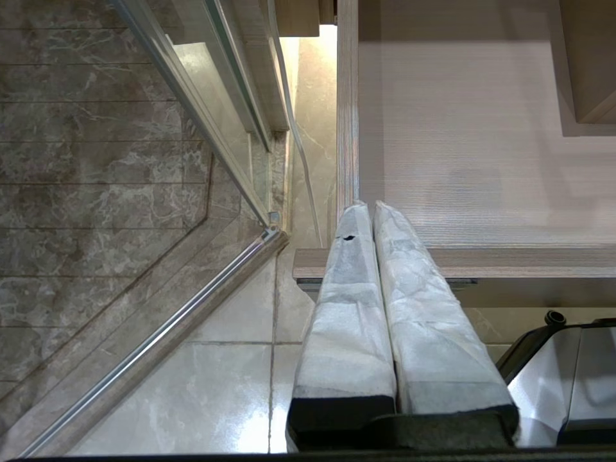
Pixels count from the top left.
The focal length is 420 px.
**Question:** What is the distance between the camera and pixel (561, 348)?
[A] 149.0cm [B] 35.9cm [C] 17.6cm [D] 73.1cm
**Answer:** B

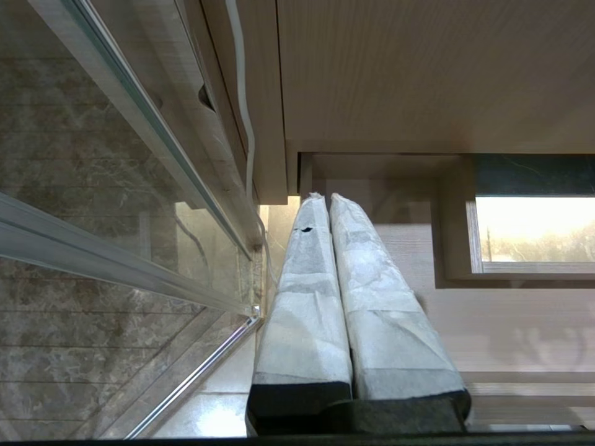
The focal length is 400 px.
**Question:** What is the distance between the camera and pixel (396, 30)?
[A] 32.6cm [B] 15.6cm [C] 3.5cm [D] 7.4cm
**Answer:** A

